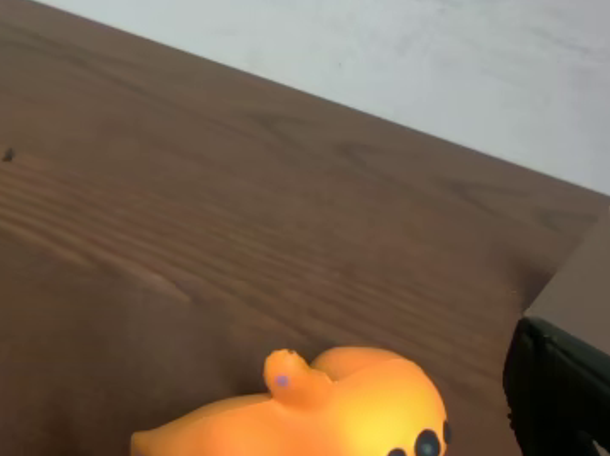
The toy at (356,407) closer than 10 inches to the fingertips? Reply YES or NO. YES.
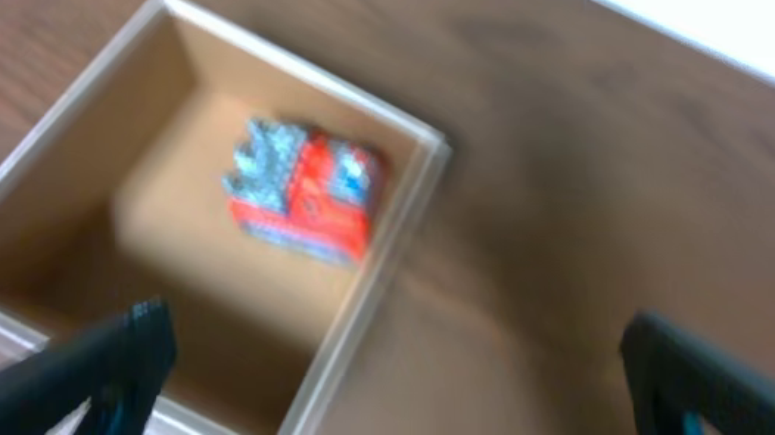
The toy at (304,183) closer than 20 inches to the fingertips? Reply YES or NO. YES.
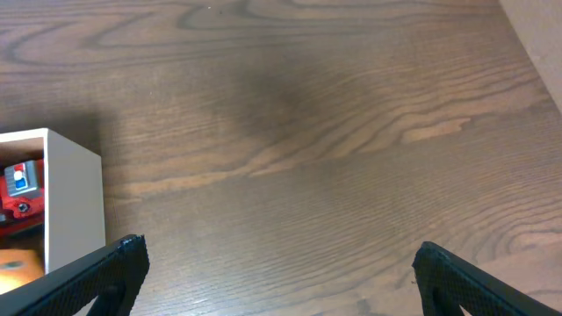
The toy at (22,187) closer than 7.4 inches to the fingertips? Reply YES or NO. NO.
